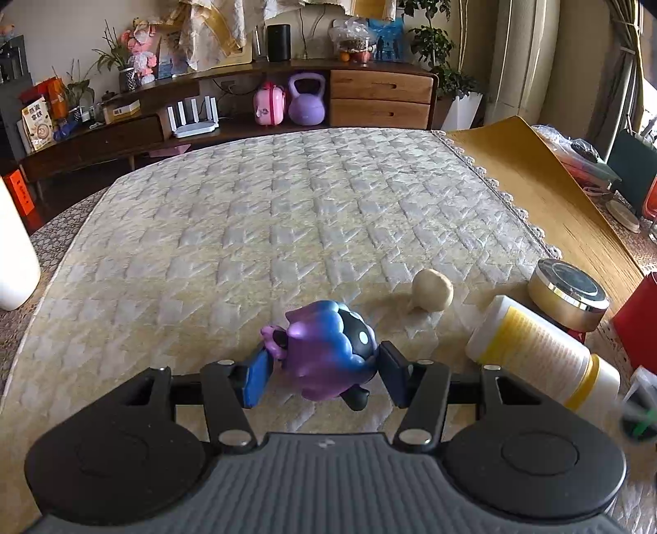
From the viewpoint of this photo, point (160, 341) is 7 in away.
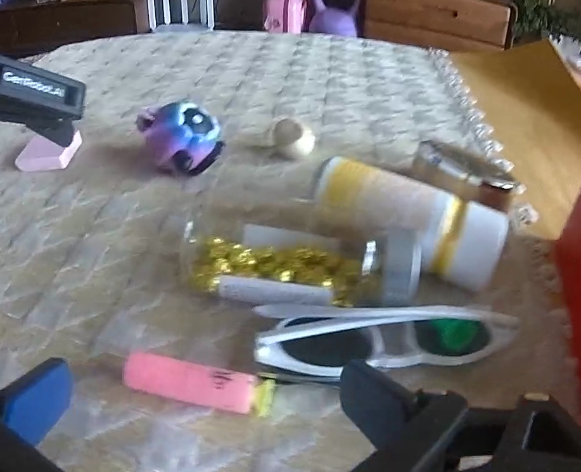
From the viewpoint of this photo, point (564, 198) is 14 in away.
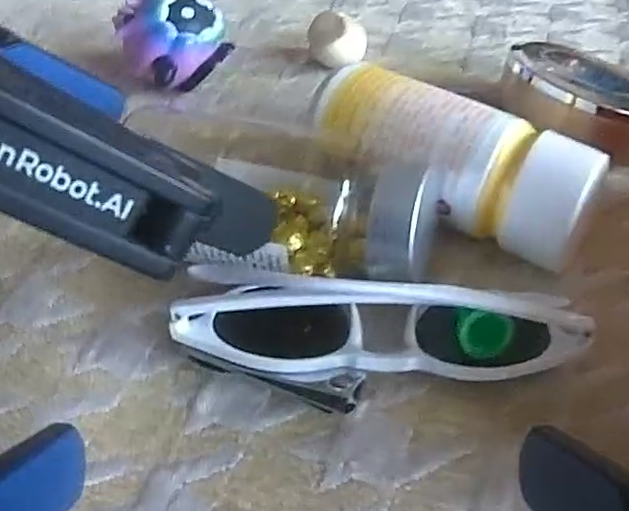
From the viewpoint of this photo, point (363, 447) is 7 in away.
